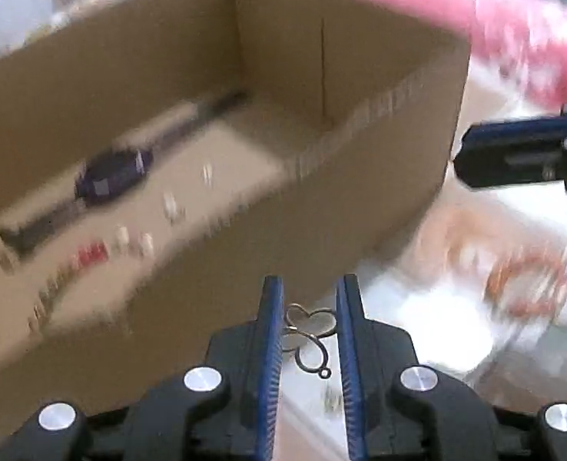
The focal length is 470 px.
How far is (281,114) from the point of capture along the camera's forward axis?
1.186 feet

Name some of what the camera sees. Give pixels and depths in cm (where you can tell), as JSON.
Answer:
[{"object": "dark purple wristwatch", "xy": [111, 177], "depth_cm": 30.7}, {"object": "silver clover-shaped wire charm", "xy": [311, 339]}, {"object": "open cardboard box", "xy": [295, 211], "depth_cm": 18.6}, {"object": "red bead bracelet", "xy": [525, 286]}]

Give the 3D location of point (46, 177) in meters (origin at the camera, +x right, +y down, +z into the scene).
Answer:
(-0.182, -0.036, 0.328)

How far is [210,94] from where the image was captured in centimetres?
39.0

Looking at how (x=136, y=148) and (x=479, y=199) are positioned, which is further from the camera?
(x=136, y=148)

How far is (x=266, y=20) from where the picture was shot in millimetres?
341

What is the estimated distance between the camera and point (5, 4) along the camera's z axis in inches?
56.56

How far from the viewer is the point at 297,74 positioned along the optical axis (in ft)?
1.159

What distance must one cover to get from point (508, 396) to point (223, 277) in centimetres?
15.2

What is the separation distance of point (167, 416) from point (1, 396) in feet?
0.309

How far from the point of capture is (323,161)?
18.1cm

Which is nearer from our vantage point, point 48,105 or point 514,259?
point 514,259

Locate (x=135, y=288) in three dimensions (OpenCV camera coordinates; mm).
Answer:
(-47, 19, 144)

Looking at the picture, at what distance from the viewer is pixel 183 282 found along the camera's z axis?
0.160 meters

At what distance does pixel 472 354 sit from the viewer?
226 mm

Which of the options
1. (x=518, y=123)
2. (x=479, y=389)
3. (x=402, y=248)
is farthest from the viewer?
(x=402, y=248)

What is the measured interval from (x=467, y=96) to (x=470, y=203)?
11.2 cm

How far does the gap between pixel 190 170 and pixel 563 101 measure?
333 millimetres
